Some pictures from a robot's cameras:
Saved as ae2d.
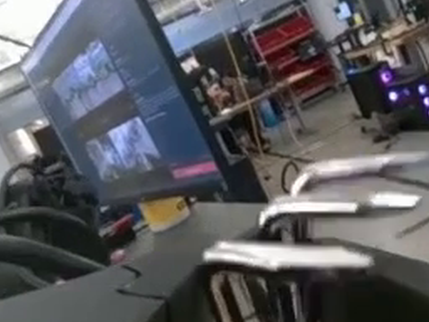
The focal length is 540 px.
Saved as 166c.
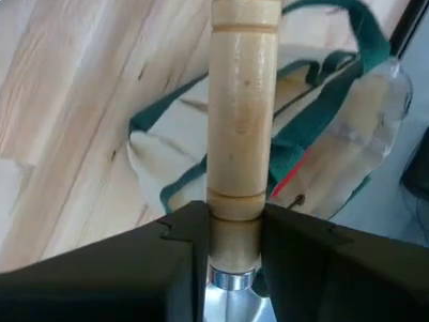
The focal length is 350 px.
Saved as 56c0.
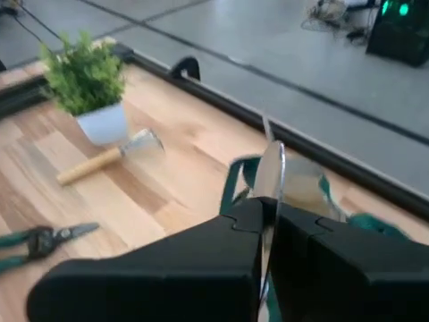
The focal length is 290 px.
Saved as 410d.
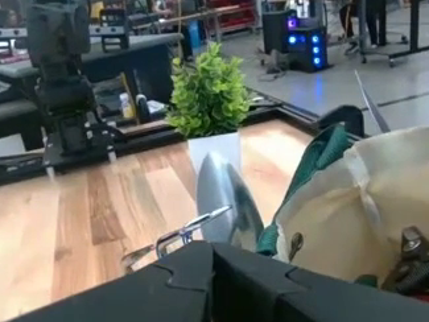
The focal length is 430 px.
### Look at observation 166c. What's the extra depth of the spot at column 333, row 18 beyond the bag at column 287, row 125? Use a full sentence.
The additional distance from the camera to the spot at column 333, row 18, beyond the bag at column 287, row 125, is 19 cm.

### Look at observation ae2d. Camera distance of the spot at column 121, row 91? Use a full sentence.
The camera is separated from the spot at column 121, row 91 by 100 cm.

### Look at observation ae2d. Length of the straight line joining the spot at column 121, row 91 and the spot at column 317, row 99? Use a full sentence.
From the spot at column 121, row 91 to the spot at column 317, row 99 it is 491 cm.

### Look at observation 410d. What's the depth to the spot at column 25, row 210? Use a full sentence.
From where the picture was taken, the spot at column 25, row 210 is about 58 cm away.

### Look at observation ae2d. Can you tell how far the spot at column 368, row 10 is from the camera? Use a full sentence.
The depth of the spot at column 368, row 10 is 523 cm.

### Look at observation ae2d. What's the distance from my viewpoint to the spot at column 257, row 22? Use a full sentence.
The distance from the camera to the spot at column 257, row 22 is 522 cm.

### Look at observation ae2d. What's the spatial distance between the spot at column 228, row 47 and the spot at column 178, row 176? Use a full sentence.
The straight-line distance between the spot at column 228, row 47 and the spot at column 178, row 176 is 434 cm.

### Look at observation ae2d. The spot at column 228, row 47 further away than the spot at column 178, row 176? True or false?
True

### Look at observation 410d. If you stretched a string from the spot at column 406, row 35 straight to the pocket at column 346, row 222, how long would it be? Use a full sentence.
The distance from the spot at column 406, row 35 to the pocket at column 346, row 222 is 549 cm.

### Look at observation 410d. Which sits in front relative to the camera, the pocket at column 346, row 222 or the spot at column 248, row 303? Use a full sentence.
The nearer to the camera, of the pocket at column 346, row 222 and the spot at column 248, row 303, is the spot at column 248, row 303.

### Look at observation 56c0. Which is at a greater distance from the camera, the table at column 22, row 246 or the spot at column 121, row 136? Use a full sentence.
For the table at column 22, row 246 versus the spot at column 121, row 136, the deeper object is the spot at column 121, row 136.

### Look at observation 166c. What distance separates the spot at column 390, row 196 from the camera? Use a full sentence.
The estimated depth of the spot at column 390, row 196 from the camera is 277 cm.

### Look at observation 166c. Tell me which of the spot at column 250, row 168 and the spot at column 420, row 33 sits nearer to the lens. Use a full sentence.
Depth-wise, of the spot at column 250, row 168 and the spot at column 420, row 33, the nearer is the spot at column 250, row 168.

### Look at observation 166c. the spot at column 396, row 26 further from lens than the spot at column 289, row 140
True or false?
True

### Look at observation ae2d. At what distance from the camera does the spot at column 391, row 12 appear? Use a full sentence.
In camera coordinates, the spot at column 391, row 12 has a depth of 522 cm.

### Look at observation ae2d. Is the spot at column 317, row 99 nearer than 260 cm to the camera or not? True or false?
False

